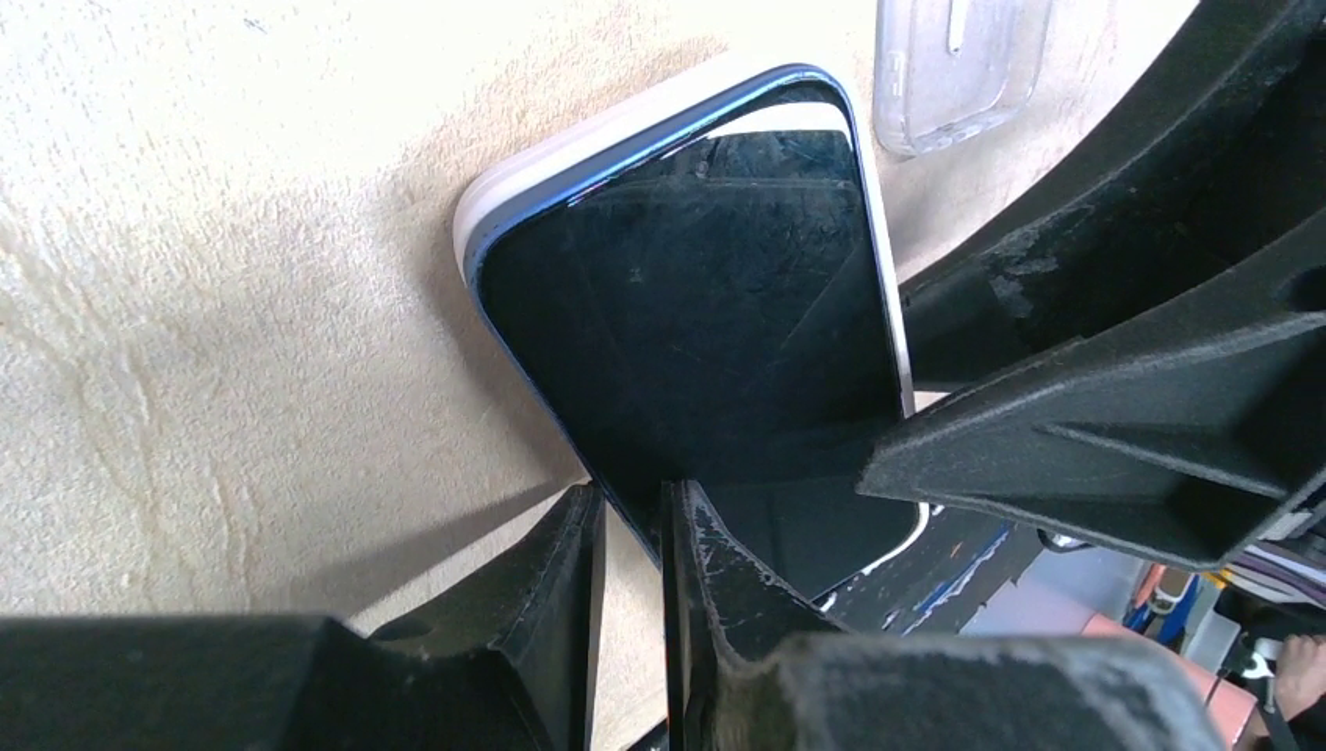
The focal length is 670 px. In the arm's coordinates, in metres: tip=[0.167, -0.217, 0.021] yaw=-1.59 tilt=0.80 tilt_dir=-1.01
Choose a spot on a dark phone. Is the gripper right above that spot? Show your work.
Dark phone: pixel (679, 290)
Spot straight below the gripper: (637, 495)
Offset right in the picture ≈ 0.001 m
Offset up in the picture ≈ 0.048 m
Picture right, in the arm's axes = (cos(yaw), sin(yaw)) = (cos(-1.59), sin(-1.59)) = (-0.019, -1.000)
Picture up, in the arm's axes = (-sin(yaw), cos(yaw)) = (1.000, -0.019)
Move = offset right * picture right + offset up * picture up = 0.001 * (-0.019, -1.000) + 0.048 * (1.000, -0.019) = (0.048, -0.002) m
Goal = tip + move = (0.167, -0.217) + (0.048, -0.002) = (0.215, -0.219) m
Distance to move = sqrt(0.048^2 + (-0.002)^2) = 0.048 m
Lined up (within 0.02 m)? 0.048 >= 0.02, so no
